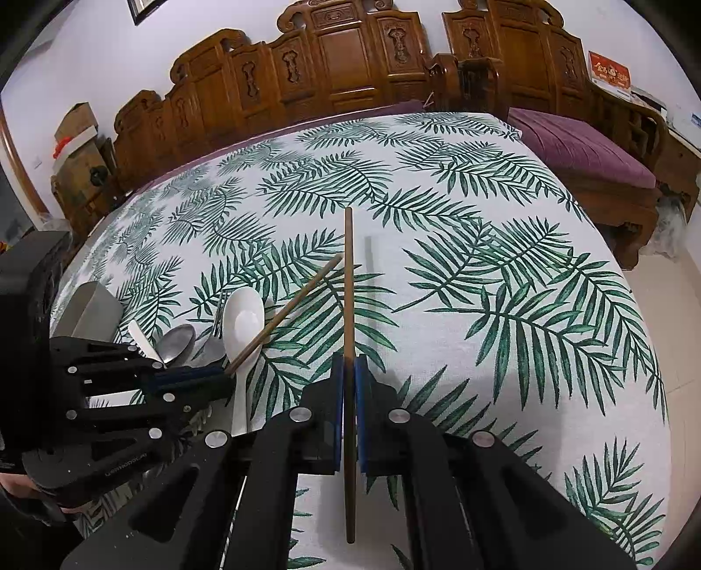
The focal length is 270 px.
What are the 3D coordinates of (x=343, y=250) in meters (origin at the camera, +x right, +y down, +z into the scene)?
(-0.005, -0.039, 0.230)

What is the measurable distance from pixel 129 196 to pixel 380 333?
202.1 centimetres

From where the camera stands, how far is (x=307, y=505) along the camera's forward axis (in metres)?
0.114

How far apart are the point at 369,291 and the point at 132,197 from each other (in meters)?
1.891

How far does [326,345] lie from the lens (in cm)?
17.7

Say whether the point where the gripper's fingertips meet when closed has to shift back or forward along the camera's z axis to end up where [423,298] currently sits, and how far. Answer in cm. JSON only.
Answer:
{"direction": "forward", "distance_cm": 5.3}

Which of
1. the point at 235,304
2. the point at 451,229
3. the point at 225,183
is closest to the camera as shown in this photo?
the point at 235,304

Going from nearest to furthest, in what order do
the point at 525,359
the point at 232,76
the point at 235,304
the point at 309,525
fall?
1. the point at 309,525
2. the point at 525,359
3. the point at 235,304
4. the point at 232,76

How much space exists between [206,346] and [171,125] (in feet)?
5.479

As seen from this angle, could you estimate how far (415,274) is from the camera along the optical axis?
0.197 m

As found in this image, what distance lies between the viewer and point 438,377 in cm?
14.6

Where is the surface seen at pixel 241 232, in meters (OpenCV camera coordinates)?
(-0.126, -0.074, 0.294)

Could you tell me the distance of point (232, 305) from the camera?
0.189m

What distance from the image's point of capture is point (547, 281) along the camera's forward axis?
165 millimetres

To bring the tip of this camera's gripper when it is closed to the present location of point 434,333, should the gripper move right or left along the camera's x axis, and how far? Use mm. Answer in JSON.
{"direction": "right", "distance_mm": 53}

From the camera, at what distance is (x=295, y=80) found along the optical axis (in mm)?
923

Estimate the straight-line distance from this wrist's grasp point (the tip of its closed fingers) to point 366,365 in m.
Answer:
0.020

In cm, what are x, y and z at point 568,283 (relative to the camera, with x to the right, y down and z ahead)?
(17.0, -1.0, 15.9)

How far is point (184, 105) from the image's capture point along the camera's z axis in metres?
1.024

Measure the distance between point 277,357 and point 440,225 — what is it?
0.573 ft

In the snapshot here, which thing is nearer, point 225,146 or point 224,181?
point 224,181

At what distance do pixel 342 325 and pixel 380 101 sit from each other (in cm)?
114.0

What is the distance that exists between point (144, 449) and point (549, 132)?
1.003 metres

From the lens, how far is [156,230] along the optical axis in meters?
0.395

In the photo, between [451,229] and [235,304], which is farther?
[451,229]

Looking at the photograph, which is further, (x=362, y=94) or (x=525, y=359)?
(x=362, y=94)

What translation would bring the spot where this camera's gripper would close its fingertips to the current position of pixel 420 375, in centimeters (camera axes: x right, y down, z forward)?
(4.1, 1.0, 2.1)
